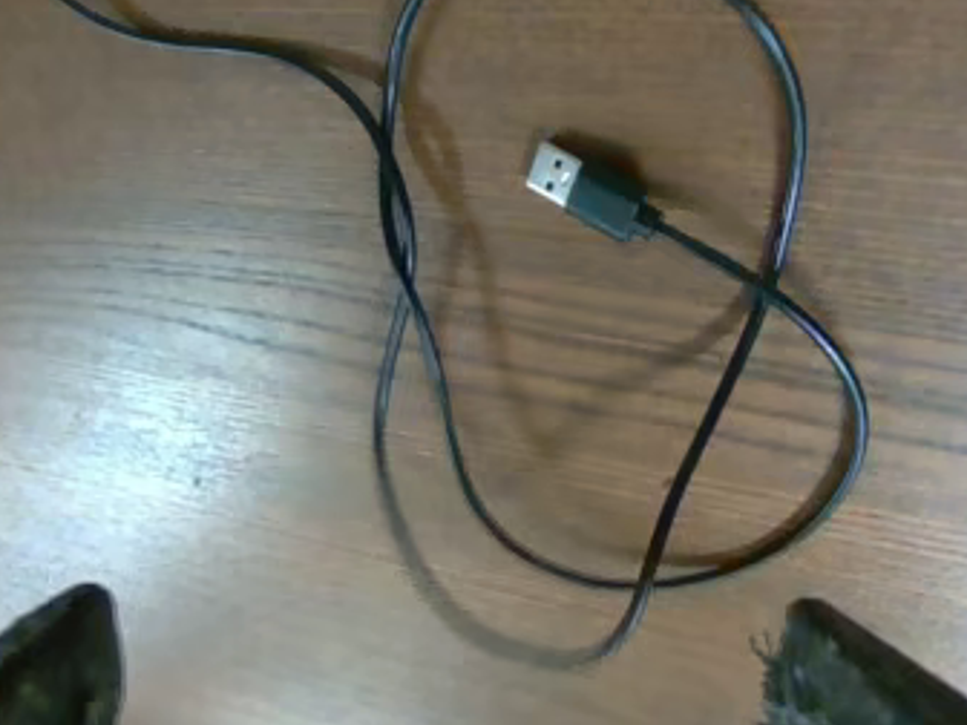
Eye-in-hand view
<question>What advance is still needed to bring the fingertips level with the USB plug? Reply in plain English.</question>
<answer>Along the tool axis, the USB plug sits beyond the tool tip by 0.140m.</answer>
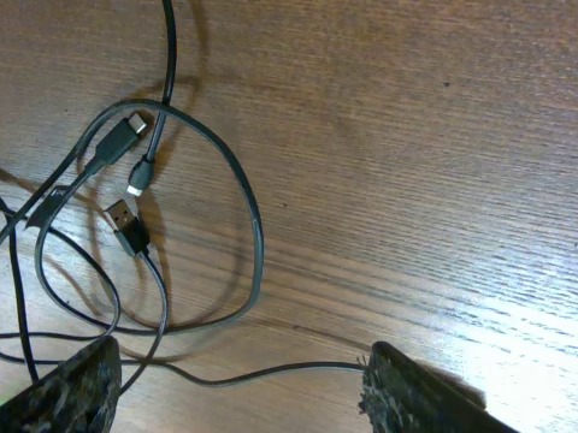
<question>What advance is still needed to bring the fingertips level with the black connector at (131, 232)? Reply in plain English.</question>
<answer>Along the tool axis, the black connector at (131, 232) sits beyond the tool tip by 0.120m.</answer>
